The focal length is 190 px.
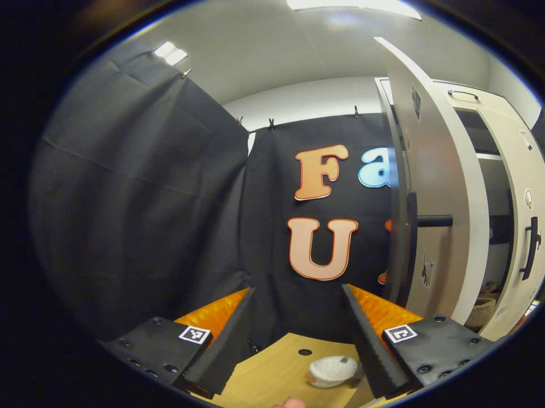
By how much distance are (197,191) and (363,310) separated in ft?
2.35

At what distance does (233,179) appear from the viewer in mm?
899

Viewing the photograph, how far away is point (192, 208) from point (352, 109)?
0.99m

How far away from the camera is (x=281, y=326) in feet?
2.66

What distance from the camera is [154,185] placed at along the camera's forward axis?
1.646 feet

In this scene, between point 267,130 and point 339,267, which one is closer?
point 339,267

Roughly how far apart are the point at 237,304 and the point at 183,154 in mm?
652

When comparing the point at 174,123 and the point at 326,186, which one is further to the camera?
the point at 326,186

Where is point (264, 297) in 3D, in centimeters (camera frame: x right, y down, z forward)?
(-5.6, 56.4, 85.6)

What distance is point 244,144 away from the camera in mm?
1003

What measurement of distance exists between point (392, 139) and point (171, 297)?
87.4 cm

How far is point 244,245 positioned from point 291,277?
0.29 metres

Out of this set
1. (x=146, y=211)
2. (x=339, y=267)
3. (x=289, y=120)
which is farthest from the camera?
(x=289, y=120)

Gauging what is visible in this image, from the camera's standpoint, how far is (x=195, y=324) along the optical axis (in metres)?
0.08

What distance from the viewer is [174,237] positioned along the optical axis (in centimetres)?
58.0

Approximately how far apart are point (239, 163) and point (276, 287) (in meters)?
0.77

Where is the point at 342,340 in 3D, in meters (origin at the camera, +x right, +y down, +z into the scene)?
(0.320, 0.797, 0.621)

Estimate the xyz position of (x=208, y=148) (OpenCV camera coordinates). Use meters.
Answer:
(-0.289, -0.276, 0.733)

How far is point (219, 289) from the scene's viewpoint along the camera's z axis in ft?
2.48

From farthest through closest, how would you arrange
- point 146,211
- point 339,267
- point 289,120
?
1. point 289,120
2. point 339,267
3. point 146,211

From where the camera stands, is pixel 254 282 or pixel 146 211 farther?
pixel 254 282

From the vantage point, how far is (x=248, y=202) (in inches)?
36.18

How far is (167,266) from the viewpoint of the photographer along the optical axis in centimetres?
53.6
